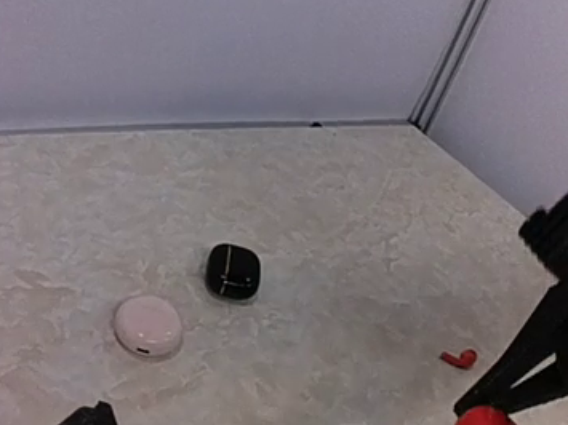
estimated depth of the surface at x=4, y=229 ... 432 mm
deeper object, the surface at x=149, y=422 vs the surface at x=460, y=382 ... the surface at x=460, y=382
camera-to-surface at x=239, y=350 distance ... 420 mm
